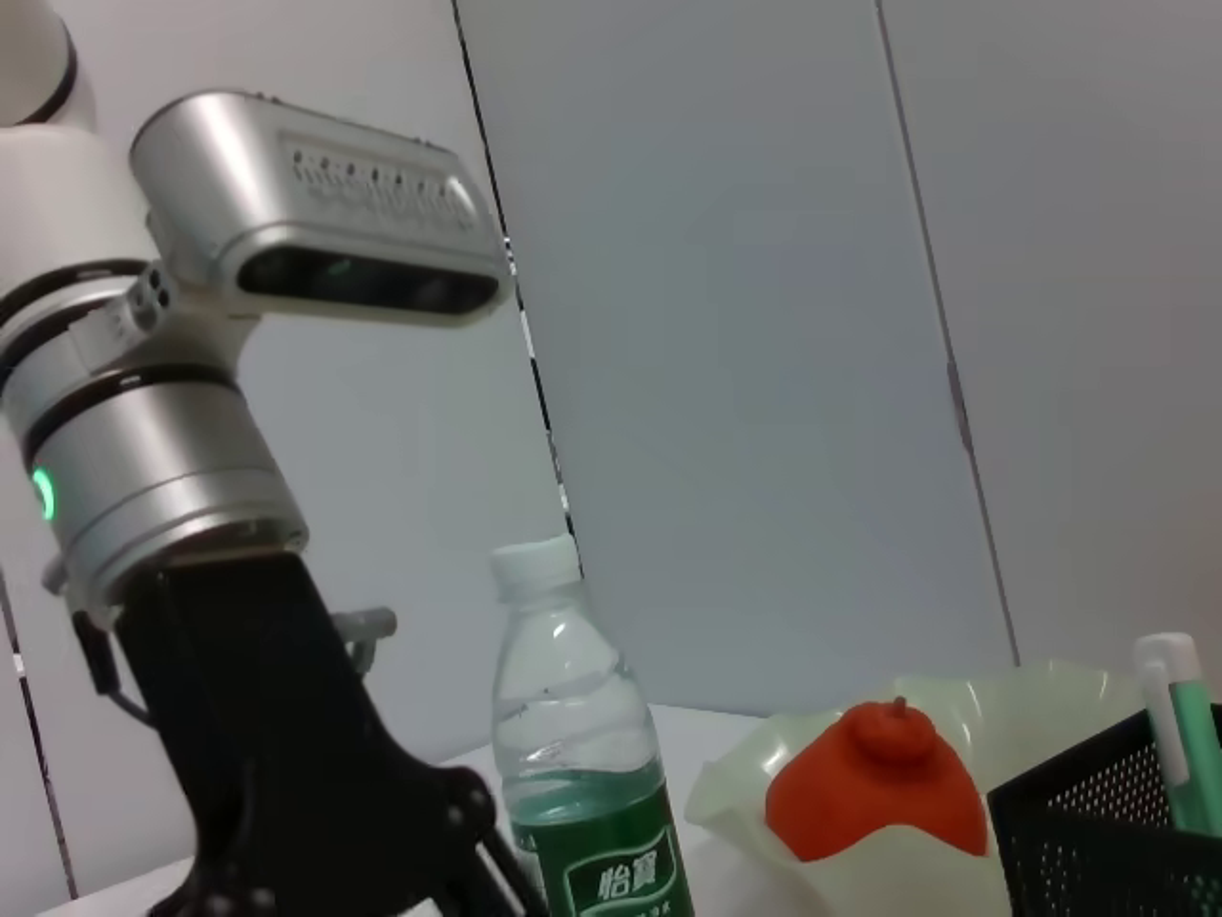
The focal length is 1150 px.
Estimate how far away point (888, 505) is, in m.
0.681
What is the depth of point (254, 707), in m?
0.280
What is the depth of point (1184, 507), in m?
0.538
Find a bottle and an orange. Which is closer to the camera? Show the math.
Bottle: pixel (571, 776), depth ≈ 40.8 cm
Orange: pixel (888, 784), depth ≈ 46.8 cm
Depths: 40.8 < 46.8
Closer: bottle
